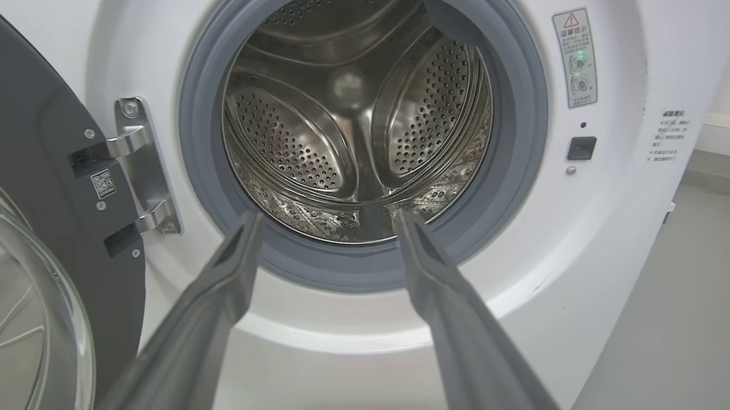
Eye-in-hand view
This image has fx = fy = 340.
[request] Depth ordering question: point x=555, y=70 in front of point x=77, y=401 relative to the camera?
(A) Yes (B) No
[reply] B
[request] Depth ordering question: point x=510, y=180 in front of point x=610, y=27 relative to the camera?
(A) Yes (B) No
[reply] B
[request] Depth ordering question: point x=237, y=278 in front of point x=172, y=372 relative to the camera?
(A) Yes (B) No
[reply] B
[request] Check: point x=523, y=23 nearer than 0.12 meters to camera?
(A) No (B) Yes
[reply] A
